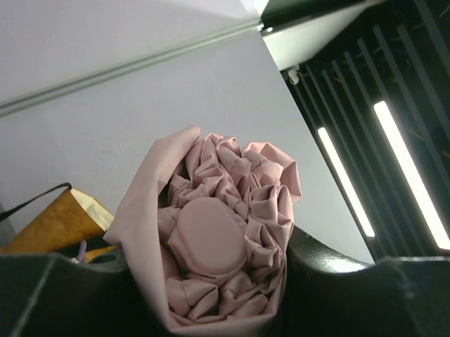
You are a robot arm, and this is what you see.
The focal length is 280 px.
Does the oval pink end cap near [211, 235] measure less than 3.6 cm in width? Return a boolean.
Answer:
True
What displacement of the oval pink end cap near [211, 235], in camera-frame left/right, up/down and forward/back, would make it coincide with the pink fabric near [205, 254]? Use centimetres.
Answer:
left: 0.2; down: 0.5; back: 0.3
